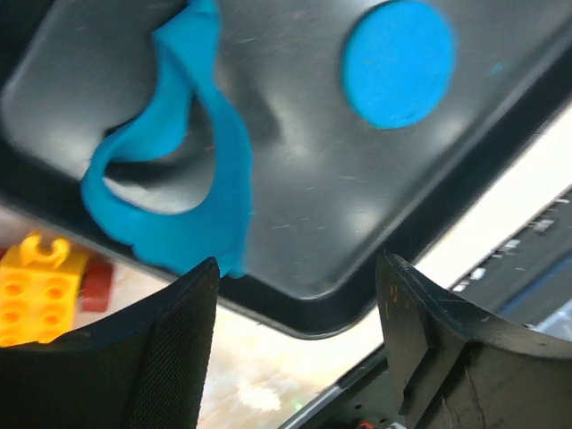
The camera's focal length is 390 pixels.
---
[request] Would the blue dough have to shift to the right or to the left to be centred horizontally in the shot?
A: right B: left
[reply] B
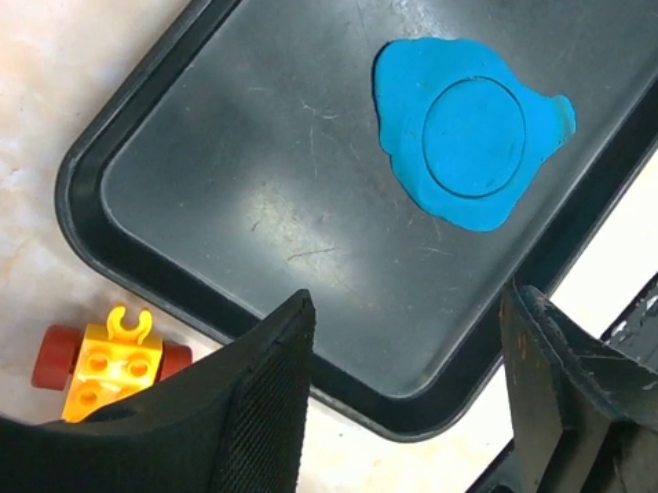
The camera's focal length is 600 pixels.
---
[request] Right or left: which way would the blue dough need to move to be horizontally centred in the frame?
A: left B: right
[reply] A
